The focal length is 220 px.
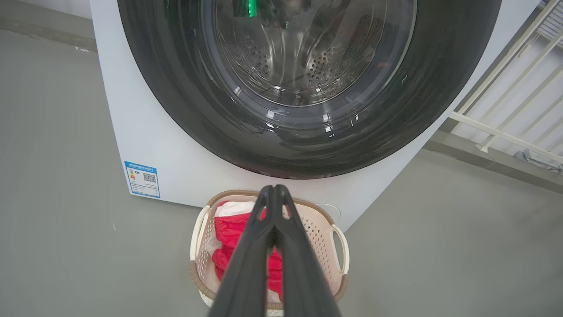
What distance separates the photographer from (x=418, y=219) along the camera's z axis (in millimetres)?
796

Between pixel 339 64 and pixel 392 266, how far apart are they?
1.903 feet

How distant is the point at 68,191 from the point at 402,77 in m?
0.757

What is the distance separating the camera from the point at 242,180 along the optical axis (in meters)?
0.493

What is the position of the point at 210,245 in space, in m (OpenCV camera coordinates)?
(-0.142, 0.188, 0.437)

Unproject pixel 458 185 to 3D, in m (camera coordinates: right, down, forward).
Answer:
(0.909, 0.165, 1.079)

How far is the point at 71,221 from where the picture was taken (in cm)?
45.9

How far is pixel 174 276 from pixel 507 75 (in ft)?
6.088

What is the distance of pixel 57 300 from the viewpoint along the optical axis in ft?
1.167

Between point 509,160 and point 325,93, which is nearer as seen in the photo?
point 325,93

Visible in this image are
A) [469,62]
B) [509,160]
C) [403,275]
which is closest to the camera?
[469,62]

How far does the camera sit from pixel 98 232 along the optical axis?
0.461 metres

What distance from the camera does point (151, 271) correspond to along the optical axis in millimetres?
438

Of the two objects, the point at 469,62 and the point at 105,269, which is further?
the point at 105,269

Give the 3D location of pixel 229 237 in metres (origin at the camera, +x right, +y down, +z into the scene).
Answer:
(-0.099, 0.162, 0.416)

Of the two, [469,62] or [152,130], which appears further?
[152,130]

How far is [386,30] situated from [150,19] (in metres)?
0.325

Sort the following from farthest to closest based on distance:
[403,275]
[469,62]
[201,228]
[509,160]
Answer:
[509,160], [403,275], [201,228], [469,62]

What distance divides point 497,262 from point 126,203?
4.007 ft

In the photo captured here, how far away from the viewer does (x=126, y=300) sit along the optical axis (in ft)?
1.276

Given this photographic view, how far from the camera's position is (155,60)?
0.966 feet

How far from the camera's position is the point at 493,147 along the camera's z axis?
149.0 centimetres

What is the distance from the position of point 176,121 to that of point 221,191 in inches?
8.72
